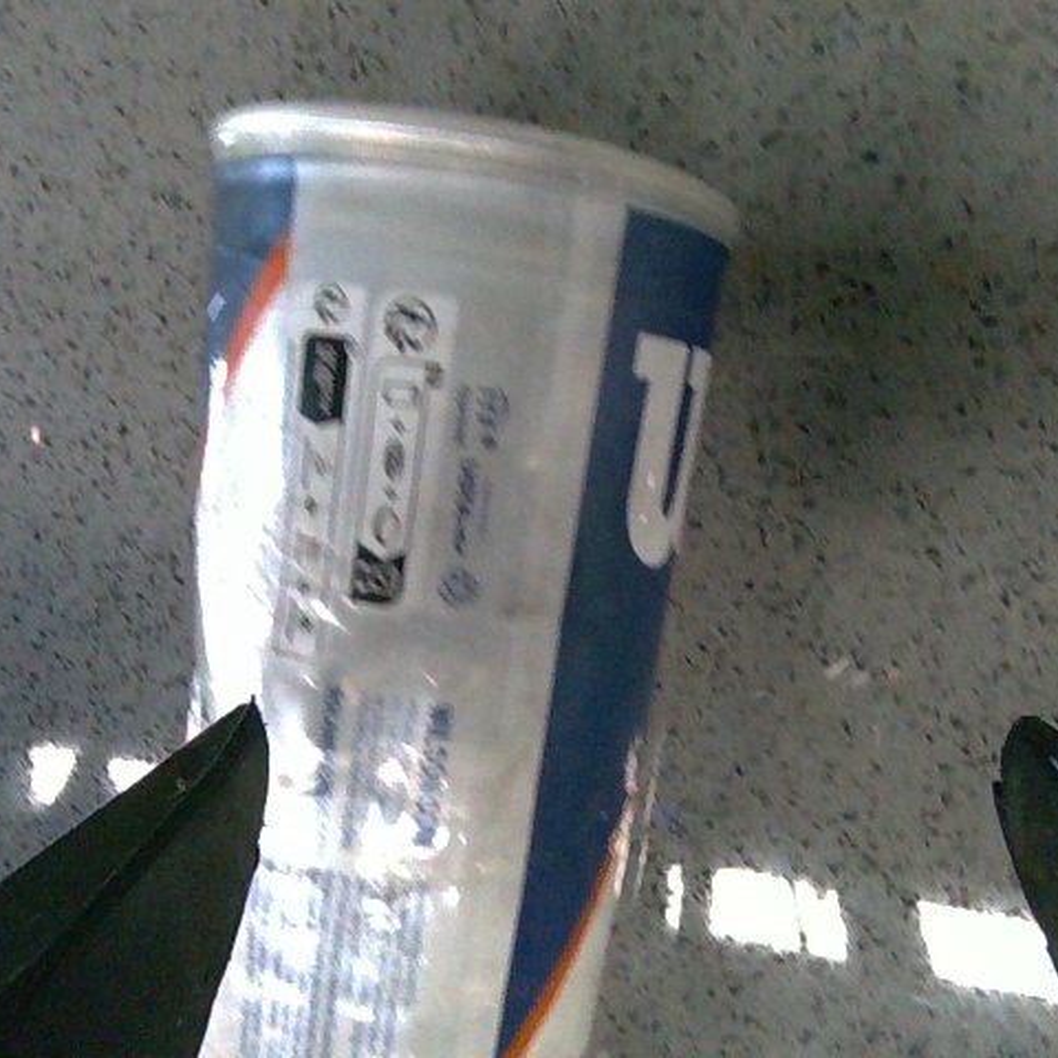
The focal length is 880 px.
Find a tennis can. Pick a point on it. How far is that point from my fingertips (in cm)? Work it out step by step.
Where the fingertips would meet: at (614, 737), depth: about 10.0 cm
Tennis can: at (463, 307), depth: about 9.9 cm
Forward = object depth - fingertip depth = 9.9 - 10.0 = -0.1 cm
Right of the fingertips: about -1.7 cm
Down from the fingertips: about -4.9 cm
Straight-line distance = sqrt(forward^2 + right^2 + down^2) = sqrt((-0.1)^2 + (-1.7)^2 + (-4.9)^2) = 5.2 cm
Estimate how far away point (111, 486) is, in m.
0.194
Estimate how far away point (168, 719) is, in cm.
20.0
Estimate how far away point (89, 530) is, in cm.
19.8
